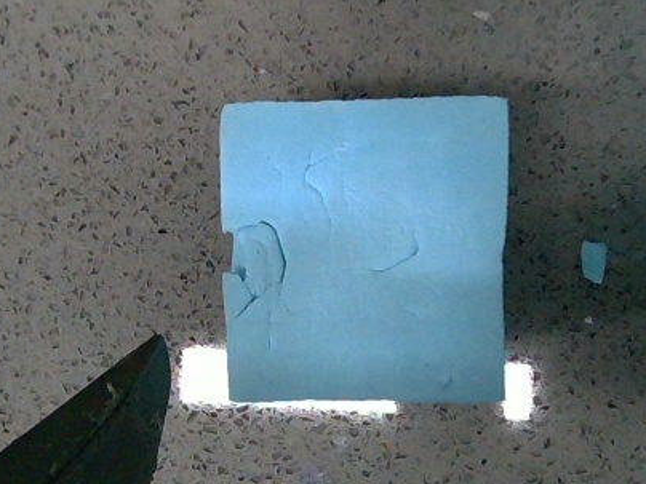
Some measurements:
depth of the spot at column 83, row 302 = 19.5 centimeters
far object the spot at column 157, row 353 vs the spot at column 51, row 21 = the spot at column 51, row 21
Euclidean distance the spot at column 83, row 302 to the spot at column 157, row 353 = 10.9 centimeters
